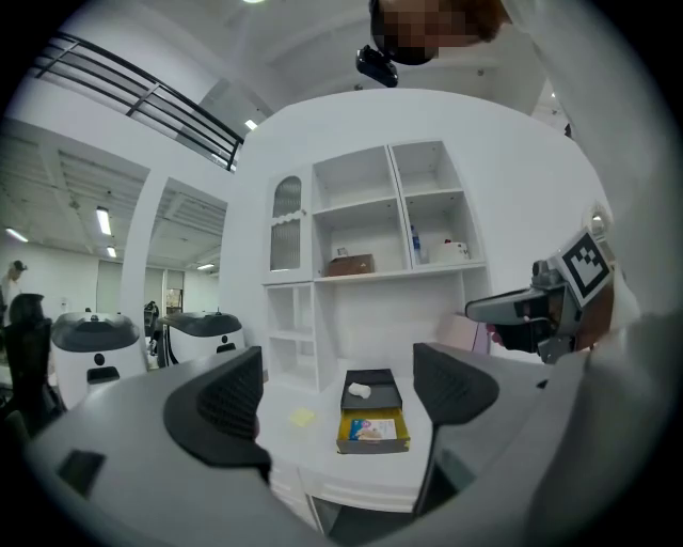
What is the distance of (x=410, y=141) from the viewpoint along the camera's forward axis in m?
0.635

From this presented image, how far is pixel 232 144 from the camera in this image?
6.250 feet

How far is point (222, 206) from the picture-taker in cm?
179.2

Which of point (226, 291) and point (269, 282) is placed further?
point (226, 291)

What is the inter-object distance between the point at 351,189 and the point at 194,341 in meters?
1.397

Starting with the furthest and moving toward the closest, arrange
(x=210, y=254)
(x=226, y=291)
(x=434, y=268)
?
(x=210, y=254), (x=226, y=291), (x=434, y=268)

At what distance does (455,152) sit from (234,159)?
2864 millimetres

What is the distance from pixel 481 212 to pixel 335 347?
1.137 meters

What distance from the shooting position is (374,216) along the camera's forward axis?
0.795m

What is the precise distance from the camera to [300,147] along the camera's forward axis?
1320 millimetres

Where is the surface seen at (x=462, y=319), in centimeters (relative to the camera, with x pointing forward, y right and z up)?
(52.1, 47.9, -18.6)

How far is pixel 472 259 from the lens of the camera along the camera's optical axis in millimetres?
554

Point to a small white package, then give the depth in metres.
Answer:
(361, 390), 0.507 metres

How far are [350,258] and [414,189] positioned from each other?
22.89 inches

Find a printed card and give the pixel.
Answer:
[371, 430]

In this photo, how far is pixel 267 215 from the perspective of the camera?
2.755 feet

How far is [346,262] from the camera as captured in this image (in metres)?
0.730

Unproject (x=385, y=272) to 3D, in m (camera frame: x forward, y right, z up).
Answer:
(0.609, 0.181, -0.004)

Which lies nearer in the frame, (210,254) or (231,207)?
(231,207)
